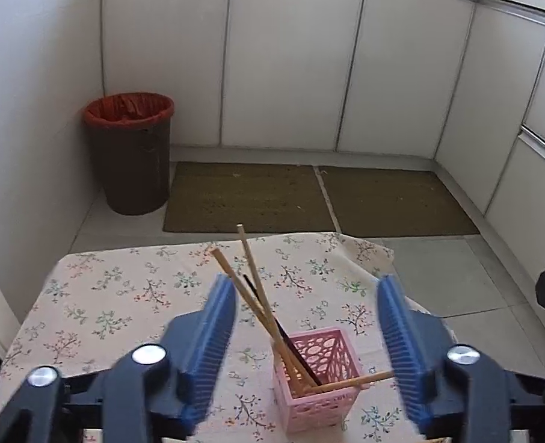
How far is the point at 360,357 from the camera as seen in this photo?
0.447 m

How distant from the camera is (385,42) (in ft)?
3.423

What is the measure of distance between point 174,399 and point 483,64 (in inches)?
49.35

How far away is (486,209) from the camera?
3.331 feet

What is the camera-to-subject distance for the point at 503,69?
0.878m

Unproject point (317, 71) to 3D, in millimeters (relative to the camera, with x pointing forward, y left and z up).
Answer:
(1104, -139, 474)

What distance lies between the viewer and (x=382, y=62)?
1087 millimetres

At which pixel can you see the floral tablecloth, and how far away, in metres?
(116, 312), 0.470 metres

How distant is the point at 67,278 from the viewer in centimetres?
50.2

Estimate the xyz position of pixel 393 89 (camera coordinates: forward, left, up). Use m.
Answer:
(1.152, -0.407, 0.444)

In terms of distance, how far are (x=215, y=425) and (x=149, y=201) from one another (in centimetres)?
80.4

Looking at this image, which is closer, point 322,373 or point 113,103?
point 322,373

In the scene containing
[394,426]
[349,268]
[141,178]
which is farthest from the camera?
[141,178]

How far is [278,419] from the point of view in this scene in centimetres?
37.6

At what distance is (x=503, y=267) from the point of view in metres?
0.980

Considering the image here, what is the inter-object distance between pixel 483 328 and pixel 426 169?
2.511 feet

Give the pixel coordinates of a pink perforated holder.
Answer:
(325, 375)

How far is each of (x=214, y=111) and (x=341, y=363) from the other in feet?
3.233

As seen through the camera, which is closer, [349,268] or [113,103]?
[349,268]

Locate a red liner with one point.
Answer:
[128, 110]
